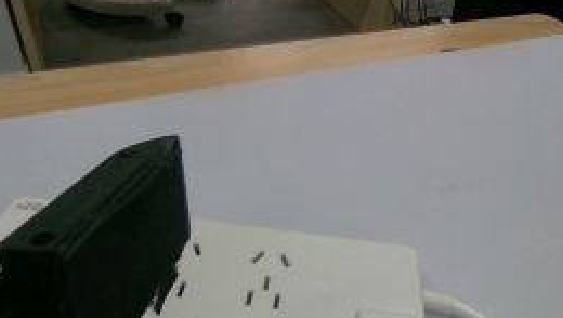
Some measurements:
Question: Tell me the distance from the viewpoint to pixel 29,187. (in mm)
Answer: Depth: 308 mm.

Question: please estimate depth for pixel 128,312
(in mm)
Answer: That's 77 mm.

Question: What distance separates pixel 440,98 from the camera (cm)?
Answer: 41.1 cm.

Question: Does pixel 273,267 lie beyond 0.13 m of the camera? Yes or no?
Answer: Yes.

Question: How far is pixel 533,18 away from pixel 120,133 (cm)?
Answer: It's about 57.8 cm.

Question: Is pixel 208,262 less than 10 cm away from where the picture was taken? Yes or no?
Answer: No.

